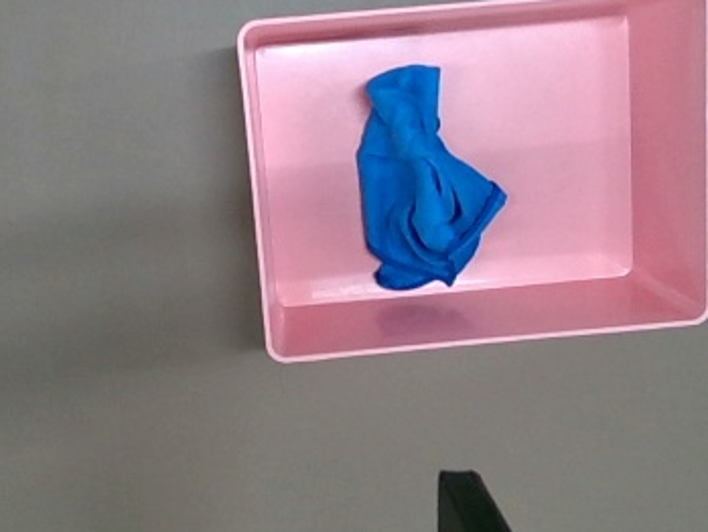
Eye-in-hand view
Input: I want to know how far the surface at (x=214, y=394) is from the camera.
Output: 26.1 in
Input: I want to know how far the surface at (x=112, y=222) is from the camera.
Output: 24.3 in
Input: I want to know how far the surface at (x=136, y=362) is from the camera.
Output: 25.5 in
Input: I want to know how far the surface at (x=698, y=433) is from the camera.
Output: 28.3 in
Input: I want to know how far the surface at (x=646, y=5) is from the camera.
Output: 23.3 in
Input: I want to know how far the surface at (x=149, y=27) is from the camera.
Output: 23.0 in
